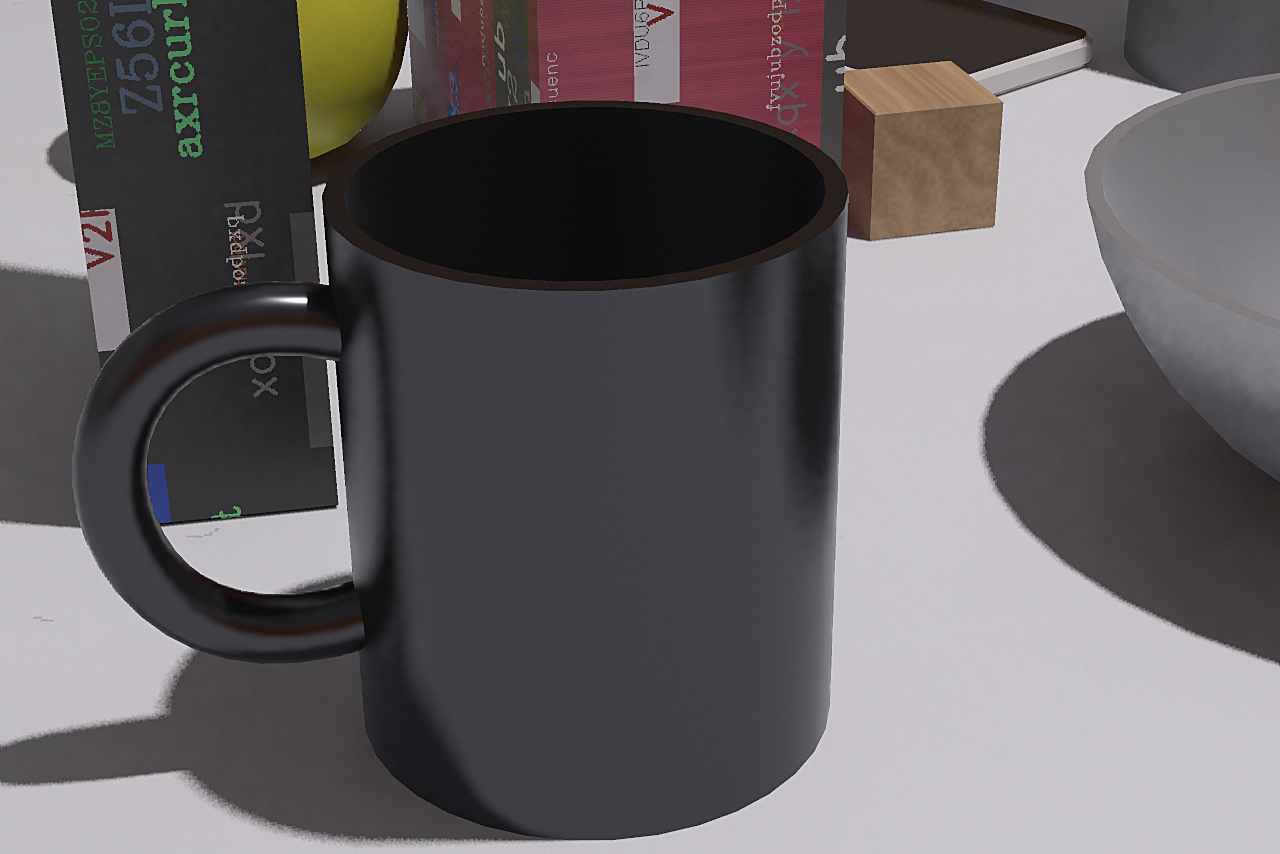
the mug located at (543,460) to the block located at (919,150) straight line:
9 inches.
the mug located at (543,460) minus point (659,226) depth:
-2 inches.
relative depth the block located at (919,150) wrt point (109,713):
6 inches.
